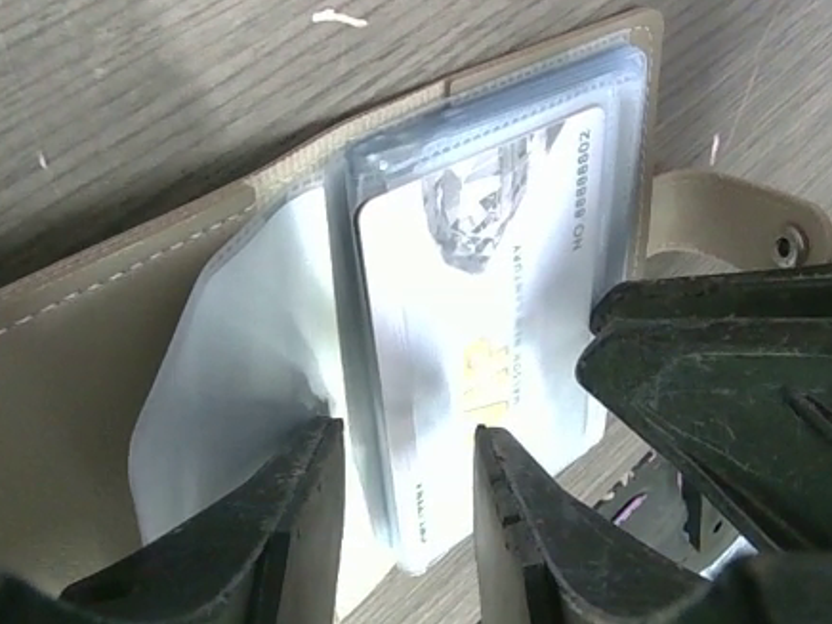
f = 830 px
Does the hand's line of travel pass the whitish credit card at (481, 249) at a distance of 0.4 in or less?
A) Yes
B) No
B
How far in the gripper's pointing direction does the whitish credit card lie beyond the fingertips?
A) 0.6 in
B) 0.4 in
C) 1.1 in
C
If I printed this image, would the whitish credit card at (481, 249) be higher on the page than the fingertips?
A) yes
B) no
A
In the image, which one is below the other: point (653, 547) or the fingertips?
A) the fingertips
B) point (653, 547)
B
